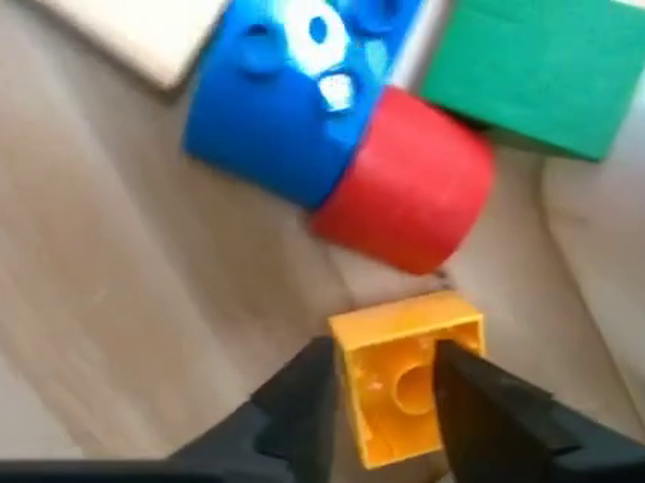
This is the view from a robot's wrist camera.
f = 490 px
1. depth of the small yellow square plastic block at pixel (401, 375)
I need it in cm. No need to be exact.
11 centimetres
